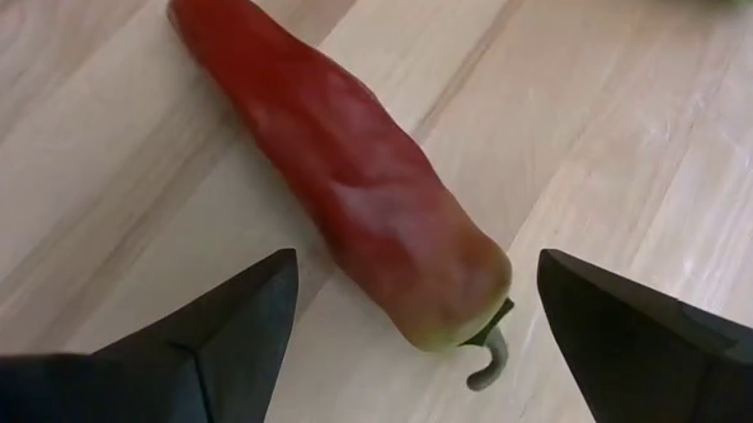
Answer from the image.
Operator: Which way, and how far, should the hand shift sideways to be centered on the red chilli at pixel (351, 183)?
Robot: 1.8 centimetres to the left, approximately.
